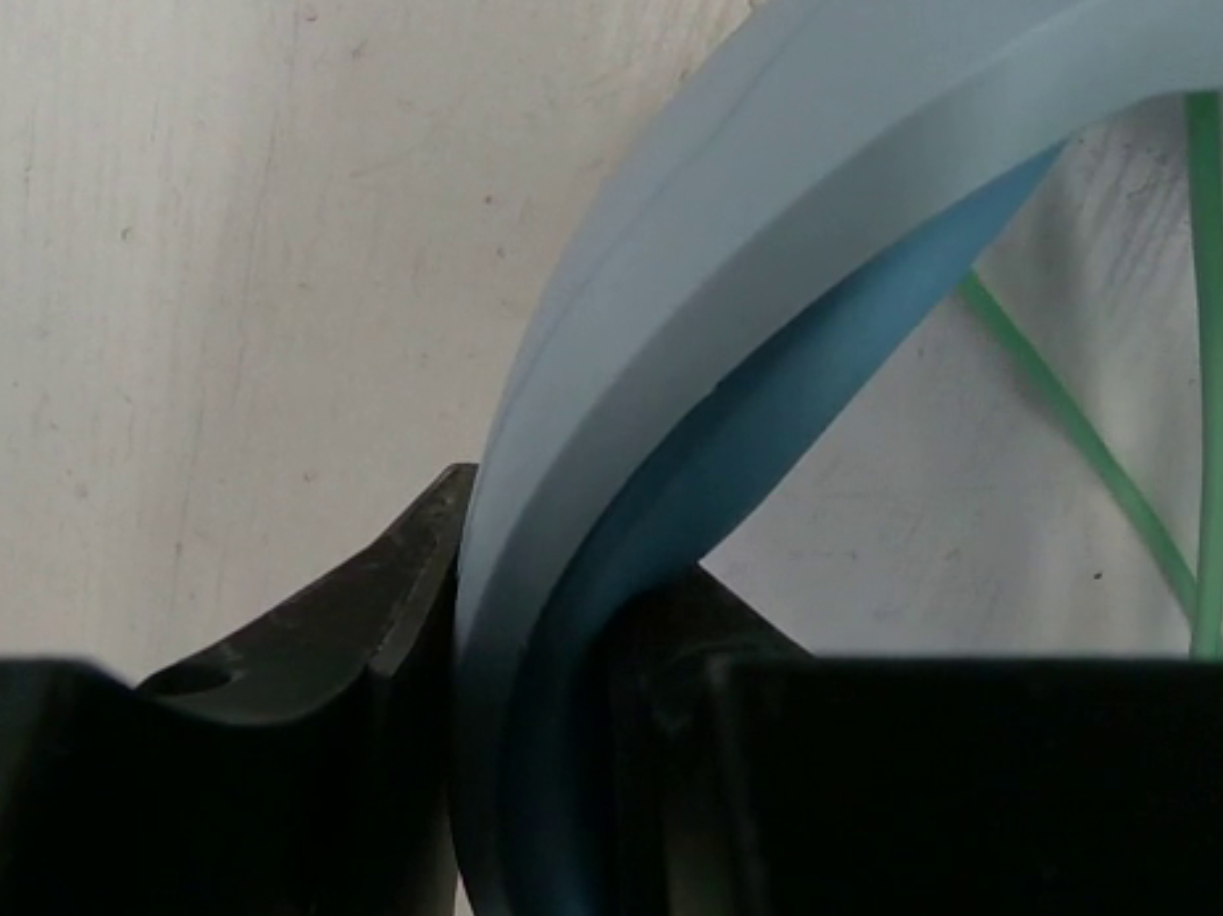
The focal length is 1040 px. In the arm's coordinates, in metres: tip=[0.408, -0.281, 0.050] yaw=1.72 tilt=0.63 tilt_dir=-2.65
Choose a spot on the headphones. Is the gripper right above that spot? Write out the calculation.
Headphones: pixel (866, 132)
Where the gripper would land: (593, 423)
Gap right in the picture ≈ 0.041 m
Gap up in the picture ≈ 0.055 m
Picture right, in the arm's axes = (cos(yaw), sin(yaw)) = (cos(1.72), sin(1.72)) = (-0.149, 0.989)
Picture up, in the arm's axes = (-sin(yaw), cos(yaw)) = (-0.989, -0.149)
Move = gap right · picture right + gap up · picture up = 0.041 · (-0.149, 0.989) + 0.055 · (-0.989, -0.149) = (-0.061, 0.032) m
New position = tip + move = (0.408, -0.281) + (-0.061, 0.032) = (0.347, -0.249) m
Distance to move = √((-0.061)² + 0.032²) = 0.069 m
Lined up (within 0.02 m)? 0.069 ≥ 0.02, so no
